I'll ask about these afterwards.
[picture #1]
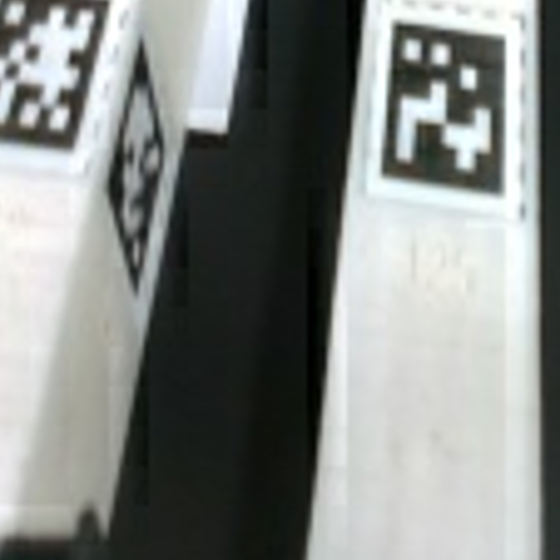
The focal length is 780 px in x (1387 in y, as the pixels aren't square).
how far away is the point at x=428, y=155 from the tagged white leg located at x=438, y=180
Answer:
0.3 centimetres
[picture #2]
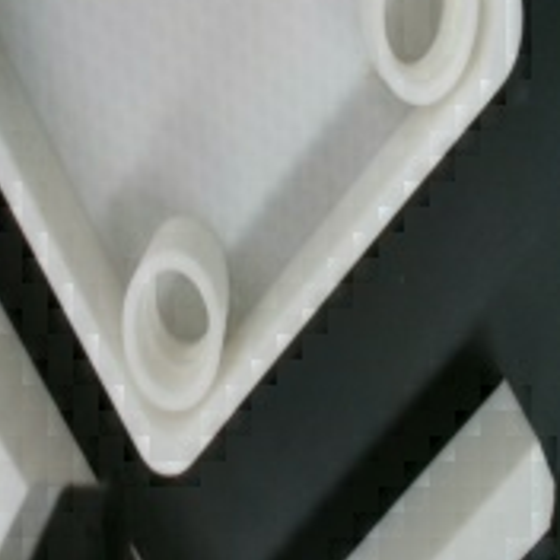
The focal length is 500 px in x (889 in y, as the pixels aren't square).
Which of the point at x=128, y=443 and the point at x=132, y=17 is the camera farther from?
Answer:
the point at x=128, y=443
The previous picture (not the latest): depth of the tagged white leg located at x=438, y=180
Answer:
12.0 centimetres
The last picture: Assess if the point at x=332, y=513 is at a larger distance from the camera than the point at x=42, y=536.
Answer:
yep
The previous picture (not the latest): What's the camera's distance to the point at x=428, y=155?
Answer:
12.1 centimetres
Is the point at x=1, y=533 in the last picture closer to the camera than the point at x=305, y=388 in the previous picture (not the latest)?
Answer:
nope
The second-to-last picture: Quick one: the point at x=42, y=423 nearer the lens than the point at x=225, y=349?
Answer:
yep
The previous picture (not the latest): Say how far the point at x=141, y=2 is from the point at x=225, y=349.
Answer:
3.9 centimetres
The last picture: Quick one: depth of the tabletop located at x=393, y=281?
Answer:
19.8 centimetres
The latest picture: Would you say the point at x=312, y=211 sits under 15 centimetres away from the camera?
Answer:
nope
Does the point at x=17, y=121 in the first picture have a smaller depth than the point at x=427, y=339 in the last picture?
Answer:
yep
